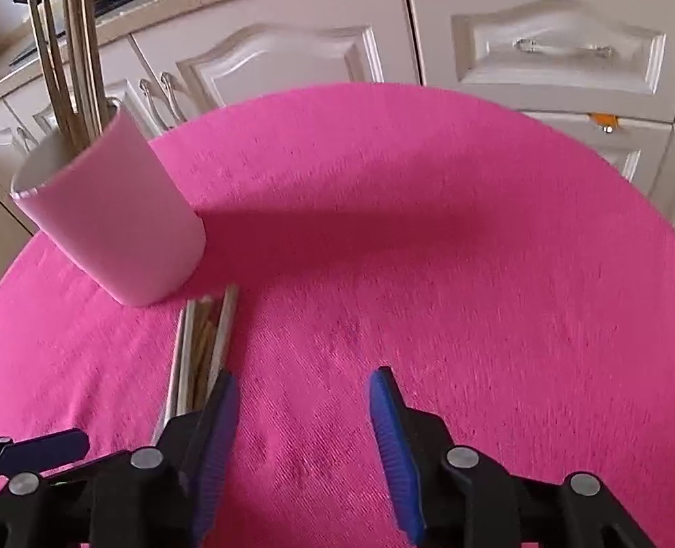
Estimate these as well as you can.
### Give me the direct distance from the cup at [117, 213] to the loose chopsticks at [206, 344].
3.4 inches.

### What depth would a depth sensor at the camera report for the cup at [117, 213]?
7.8 inches.

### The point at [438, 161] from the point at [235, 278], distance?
5.8 inches.

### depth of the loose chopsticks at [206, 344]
8.6 inches.

